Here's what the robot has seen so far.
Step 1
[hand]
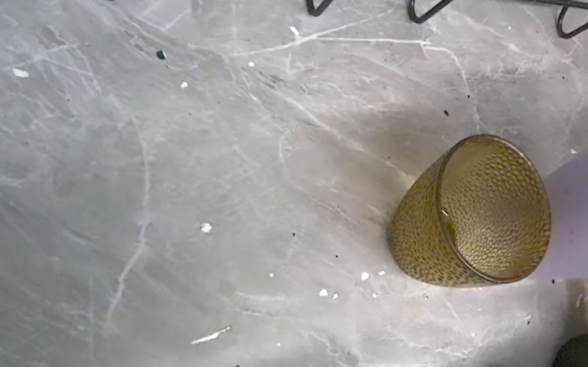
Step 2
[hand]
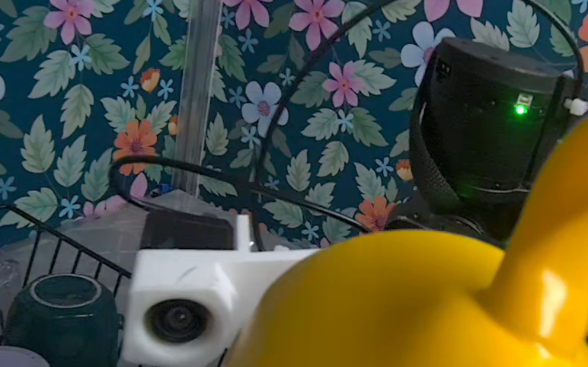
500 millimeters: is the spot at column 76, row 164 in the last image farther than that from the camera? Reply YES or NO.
YES
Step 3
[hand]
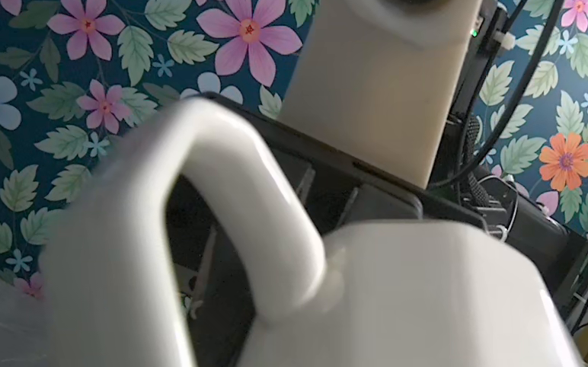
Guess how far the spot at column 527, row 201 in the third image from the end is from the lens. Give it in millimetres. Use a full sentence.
The depth of the spot at column 527, row 201 in the third image from the end is 266 millimeters.
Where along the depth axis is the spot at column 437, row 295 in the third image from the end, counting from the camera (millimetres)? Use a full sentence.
The picture puts the spot at column 437, row 295 in the third image from the end at a depth of 307 millimeters.
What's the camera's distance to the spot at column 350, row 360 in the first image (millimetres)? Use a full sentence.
The spot at column 350, row 360 in the first image lies at roughly 282 millimeters from the camera.
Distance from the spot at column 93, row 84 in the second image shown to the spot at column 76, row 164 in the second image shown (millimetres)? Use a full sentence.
distance from the spot at column 76, row 164 in the second image shown to the spot at column 93, row 84 in the second image shown is roughly 109 millimeters
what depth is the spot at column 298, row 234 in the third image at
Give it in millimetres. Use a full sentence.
By my estimate, the spot at column 298, row 234 in the third image is 90 millimeters from the camera.
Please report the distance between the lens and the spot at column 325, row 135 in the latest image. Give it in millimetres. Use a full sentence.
The spot at column 325, row 135 in the latest image appears at a camera distance of 162 millimeters.
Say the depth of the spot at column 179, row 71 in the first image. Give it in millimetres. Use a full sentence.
From the lens, the spot at column 179, row 71 in the first image is about 303 millimeters away.
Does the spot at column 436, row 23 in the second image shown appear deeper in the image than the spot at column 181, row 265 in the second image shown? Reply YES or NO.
YES
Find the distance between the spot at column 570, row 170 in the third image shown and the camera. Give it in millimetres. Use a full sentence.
The estimated depth of the spot at column 570, row 170 in the third image shown from the camera is 745 millimeters.
